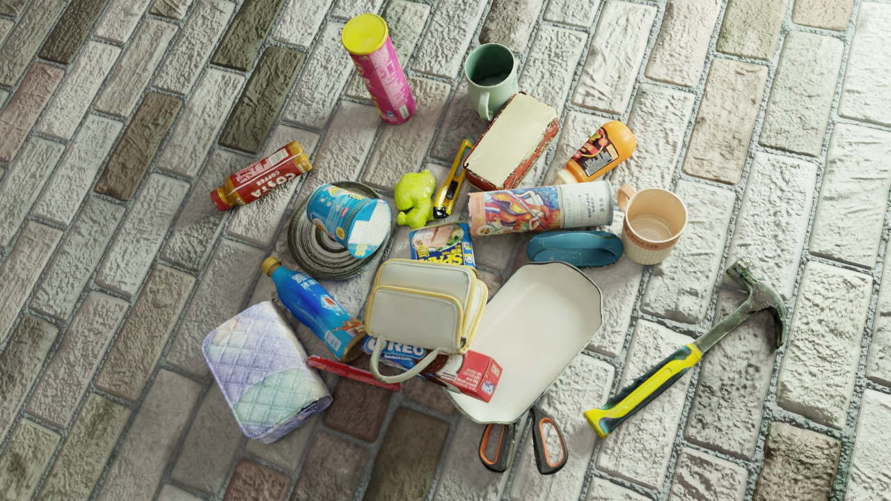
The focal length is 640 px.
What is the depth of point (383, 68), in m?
1.005
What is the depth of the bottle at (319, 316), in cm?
100.6
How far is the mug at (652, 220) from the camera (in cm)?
93.4
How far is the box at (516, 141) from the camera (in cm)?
103.1
